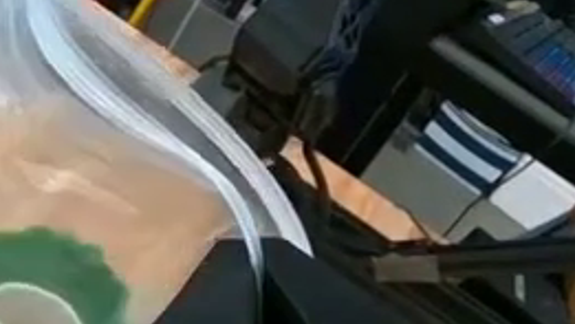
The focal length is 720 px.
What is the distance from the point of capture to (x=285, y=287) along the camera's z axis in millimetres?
87

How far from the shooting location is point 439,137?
10.599 feet

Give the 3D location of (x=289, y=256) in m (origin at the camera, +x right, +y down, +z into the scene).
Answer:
(0.000, 0.013, 0.098)

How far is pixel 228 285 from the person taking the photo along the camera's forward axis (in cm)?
8.7

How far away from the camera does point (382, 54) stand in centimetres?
95.9

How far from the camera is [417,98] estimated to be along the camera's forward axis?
101.6 centimetres

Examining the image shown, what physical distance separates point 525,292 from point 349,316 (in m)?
0.674

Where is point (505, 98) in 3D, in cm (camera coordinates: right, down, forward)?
(26.0, -7.9, 92.3)

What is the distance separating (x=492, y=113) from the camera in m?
0.939

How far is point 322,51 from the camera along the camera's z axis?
520 mm

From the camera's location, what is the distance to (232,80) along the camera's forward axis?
22.28 inches

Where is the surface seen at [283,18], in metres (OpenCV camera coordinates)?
(-0.006, -0.106, 0.532)

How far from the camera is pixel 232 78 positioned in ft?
1.855

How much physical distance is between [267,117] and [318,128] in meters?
0.040

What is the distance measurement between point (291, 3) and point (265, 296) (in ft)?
1.514
